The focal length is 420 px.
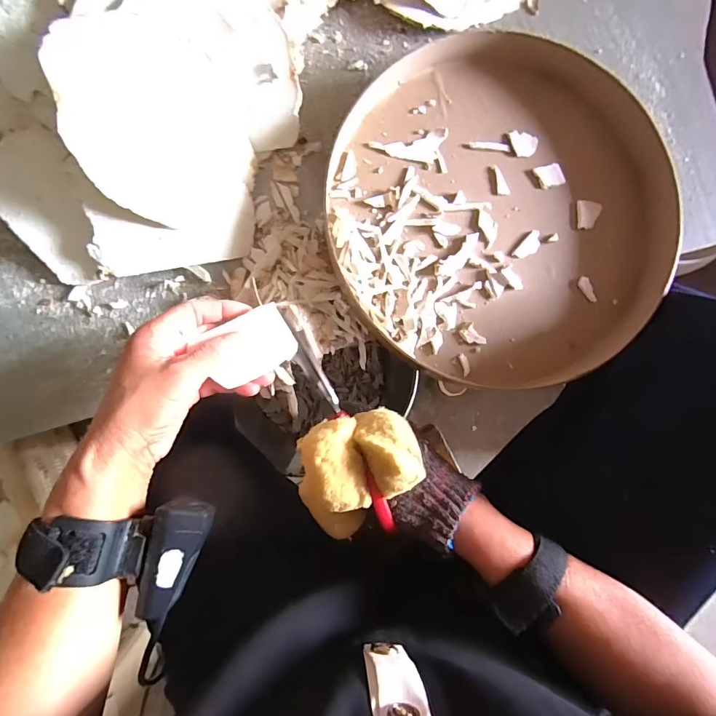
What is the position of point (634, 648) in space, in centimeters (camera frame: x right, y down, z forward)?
(16.8, 17.6, 25.4)

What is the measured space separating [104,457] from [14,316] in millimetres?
208

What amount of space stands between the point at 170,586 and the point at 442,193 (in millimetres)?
374

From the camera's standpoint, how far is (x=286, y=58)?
13.28 inches

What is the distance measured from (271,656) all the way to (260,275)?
0.281m

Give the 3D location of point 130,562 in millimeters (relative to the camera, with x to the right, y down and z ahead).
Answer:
(-140, 126, 258)

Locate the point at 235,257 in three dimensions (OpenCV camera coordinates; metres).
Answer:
(-0.110, -0.090, 0.374)

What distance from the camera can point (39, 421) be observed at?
0.362 m

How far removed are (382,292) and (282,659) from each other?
27.4 centimetres

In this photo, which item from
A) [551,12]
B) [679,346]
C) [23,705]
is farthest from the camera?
[551,12]

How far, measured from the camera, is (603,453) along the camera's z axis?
386 mm

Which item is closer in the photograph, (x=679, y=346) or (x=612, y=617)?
(x=612, y=617)

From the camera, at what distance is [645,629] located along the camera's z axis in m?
0.259

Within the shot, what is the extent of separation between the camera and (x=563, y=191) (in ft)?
1.292

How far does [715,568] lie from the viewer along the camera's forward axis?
306 millimetres

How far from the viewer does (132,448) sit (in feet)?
0.850

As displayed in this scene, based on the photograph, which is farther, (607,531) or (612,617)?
(607,531)

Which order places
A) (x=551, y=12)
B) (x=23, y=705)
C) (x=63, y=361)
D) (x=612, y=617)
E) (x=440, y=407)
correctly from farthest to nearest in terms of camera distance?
(x=440, y=407)
(x=551, y=12)
(x=63, y=361)
(x=612, y=617)
(x=23, y=705)

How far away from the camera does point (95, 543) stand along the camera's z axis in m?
0.242

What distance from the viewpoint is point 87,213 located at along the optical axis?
331mm

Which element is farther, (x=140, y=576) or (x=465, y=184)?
(x=465, y=184)

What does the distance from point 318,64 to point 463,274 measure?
0.239 metres

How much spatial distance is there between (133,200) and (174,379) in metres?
0.155
